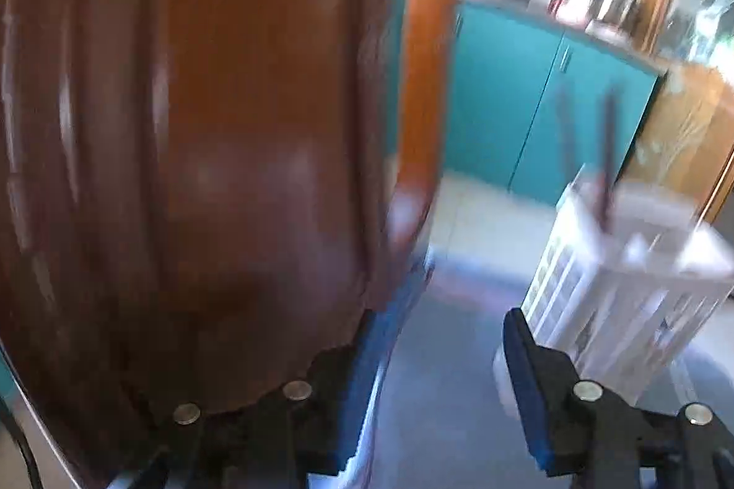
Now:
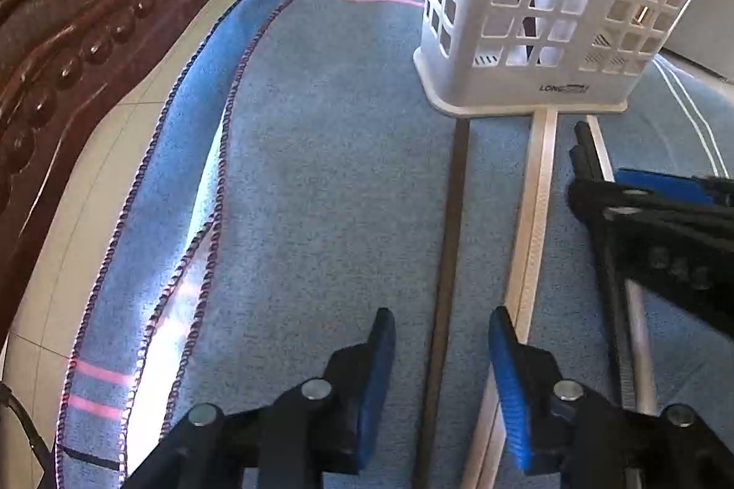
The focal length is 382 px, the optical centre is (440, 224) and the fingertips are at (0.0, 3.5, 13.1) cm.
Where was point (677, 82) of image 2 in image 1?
[683, 372]
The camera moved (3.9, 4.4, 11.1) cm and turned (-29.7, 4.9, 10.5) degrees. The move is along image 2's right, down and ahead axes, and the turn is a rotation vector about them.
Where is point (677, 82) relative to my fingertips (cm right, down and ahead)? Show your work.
In image 1: (683, 372)
Lens distortion: too large to triangulate
Depth by eye ~ 24.4 cm
Right of the camera ~ 18.8 cm
Down from the camera ~ -11.3 cm
Offset = (right, down, depth) - fingertips = (18.8, -11.3, 24.4) - (0.0, 3.5, 13.1) = (18.8, -14.8, 11.3) cm
Would closing now pinch that exact spot? no
